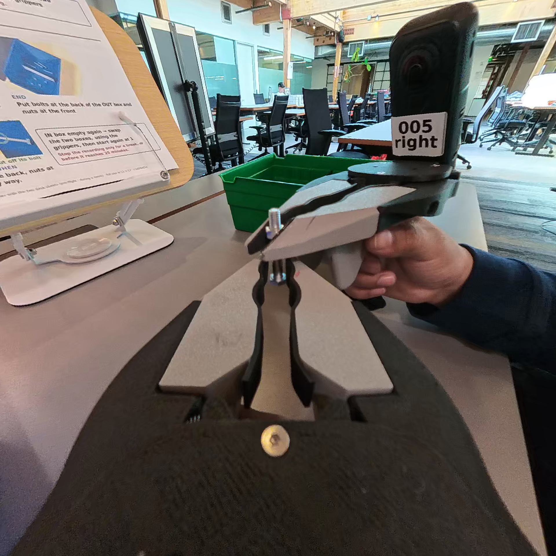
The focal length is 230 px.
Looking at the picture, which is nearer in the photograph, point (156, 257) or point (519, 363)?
point (519, 363)

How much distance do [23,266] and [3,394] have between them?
24.4 cm

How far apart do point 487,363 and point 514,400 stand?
1.36 inches

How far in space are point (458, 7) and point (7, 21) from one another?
16.52 inches

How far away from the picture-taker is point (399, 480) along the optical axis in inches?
1.75

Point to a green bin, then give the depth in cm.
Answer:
[255,186], 37.0 cm

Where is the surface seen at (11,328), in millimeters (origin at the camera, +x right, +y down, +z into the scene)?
(-303, 57, 265)

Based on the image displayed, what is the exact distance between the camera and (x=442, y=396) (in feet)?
0.20

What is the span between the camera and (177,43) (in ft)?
2.42

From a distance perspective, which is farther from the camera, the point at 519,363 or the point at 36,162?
the point at 36,162

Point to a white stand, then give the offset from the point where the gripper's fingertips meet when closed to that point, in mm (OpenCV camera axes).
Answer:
(148, 236), offset (-238, -61, 277)

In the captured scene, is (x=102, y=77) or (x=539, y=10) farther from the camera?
(x=539, y=10)

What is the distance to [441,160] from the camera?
17.5 cm

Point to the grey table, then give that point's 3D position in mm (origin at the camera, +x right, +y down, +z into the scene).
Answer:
[120,301], at (-201, 29, 298)

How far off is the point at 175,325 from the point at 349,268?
11.1cm

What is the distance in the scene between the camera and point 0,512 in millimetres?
145

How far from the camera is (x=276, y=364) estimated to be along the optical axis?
0.737 ft

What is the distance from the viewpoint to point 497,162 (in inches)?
157.09

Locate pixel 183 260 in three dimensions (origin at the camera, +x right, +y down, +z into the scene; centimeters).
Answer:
(-15.0, -2.8, 37.2)

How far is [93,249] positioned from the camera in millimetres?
379
